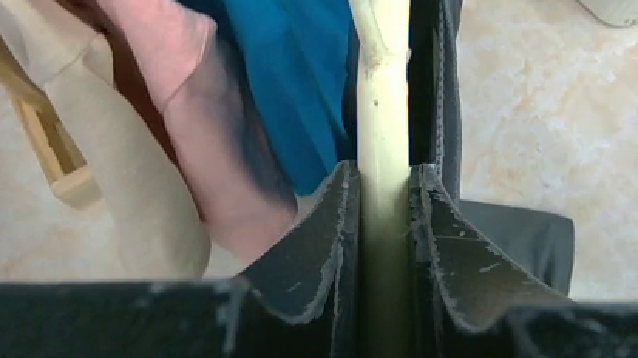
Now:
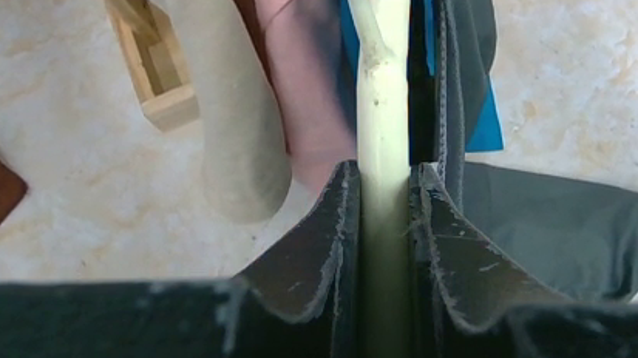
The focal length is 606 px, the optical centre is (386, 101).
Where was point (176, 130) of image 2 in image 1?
[92, 206]
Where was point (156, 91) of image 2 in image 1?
[66, 170]
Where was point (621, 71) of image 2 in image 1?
[523, 99]
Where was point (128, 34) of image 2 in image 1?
[32, 114]
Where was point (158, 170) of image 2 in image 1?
[75, 249]
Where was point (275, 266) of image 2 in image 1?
on the gripper
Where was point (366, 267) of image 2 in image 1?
on the gripper
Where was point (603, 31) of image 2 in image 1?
[502, 63]
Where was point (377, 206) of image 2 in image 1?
moved
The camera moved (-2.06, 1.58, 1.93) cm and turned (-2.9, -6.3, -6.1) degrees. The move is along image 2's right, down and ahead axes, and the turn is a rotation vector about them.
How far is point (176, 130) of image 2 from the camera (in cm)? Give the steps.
Match in image 1: (92, 206)
Lens distortion: small
Without the rotation = (92, 206) rotated by (2.9, 6.3, 6.1) degrees = (165, 144)
Disparity in y = 144 - 130 = 14 px
Pixels from centre = 144 - 101 = 43 px
Depth = (focal length · move down - pixels from centre · move ahead) / disparity = (606 · 1.58 - 43 · 1.93) / 14 = (957.48 - 82.99) / 14 = 874.49 / 14 = 62.5 cm
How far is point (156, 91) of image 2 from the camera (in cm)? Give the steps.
Match in image 1: (66, 170)
Lens distortion: small
Without the rotation = (66, 170) rotated by (2.9, 6.3, 6.1) degrees = (144, 107)
Disparity in y = 107 - 91 = 16 px
Pixels from centre = 107 - 101 = 6 px
Depth = (focal length · move down - pixels from centre · move ahead) / disparity = (606 · 1.58 - 6 · 1.93) / 16 = (957.48 - 11.58) / 16 = 945.9 / 16 = 59.1 cm
